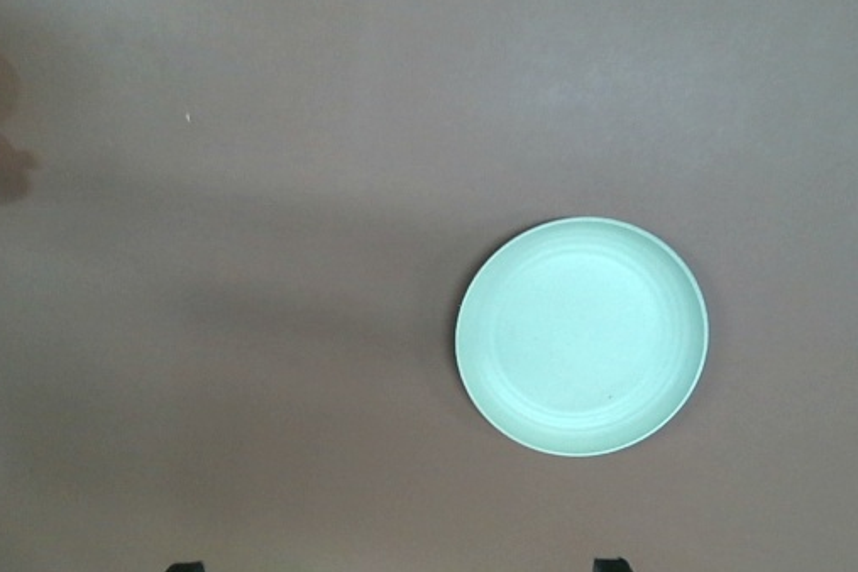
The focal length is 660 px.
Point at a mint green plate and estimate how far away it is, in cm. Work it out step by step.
Location: (581, 330)
Opposite edges: (456, 336), (706, 336)
Span in the image = 706 − 456 = 250 px
Real span ≈ 22.1 cm
Depth = focal length × real span / span in the image = 660 × 22.1 / 250 = 58.3 cm
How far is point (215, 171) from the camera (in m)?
0.595
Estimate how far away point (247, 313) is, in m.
0.630
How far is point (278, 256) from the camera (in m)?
0.611
